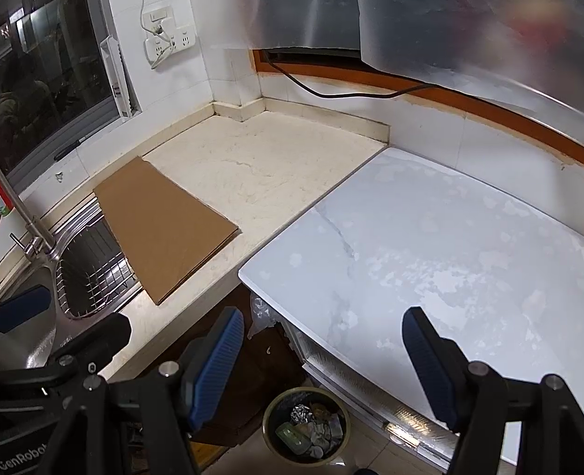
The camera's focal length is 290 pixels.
**Pixel 457,230 from pixel 260,447, distance?
A: 91.9 cm
B: 367.2 cm
C: 231.4 cm
D: 145.9 cm**
A

**For this image, determine the depth of pixel 112,62.
A: 55.2 cm
B: 25.9 cm
C: 117.6 cm**
A

**Tell me the distance from the viewpoint to pixel 260,447.
A: 48.5 cm
B: 78.6 cm
C: 29.9 cm
D: 18.5 cm**
B

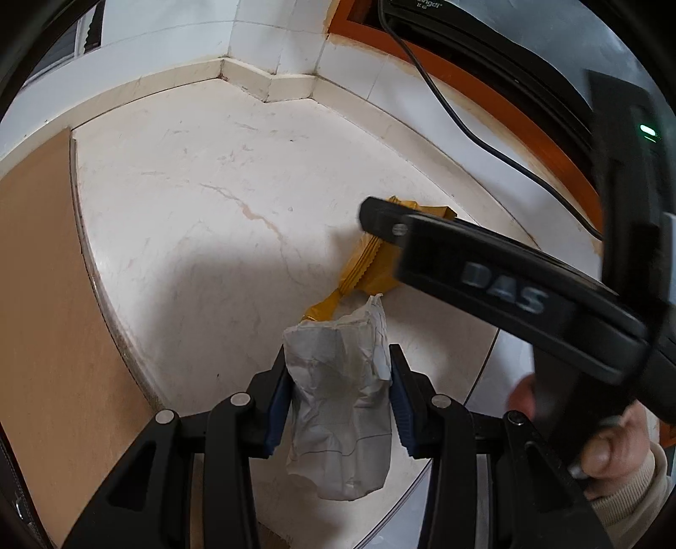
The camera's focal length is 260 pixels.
**Pixel 200,312 from pixel 299,227, distance?
A: 35.1 cm
B: 9.2 cm
C: 4.7 cm
D: 18.0 cm**
B

**For this image, determine the depth of pixel 530,213.
A: 22.1 cm
B: 33.9 cm**
A

**Tell me the distance from the viewpoint to pixel 294,99.
A: 30.8 cm
B: 18.3 cm
C: 10.9 cm
D: 51.8 cm**
A

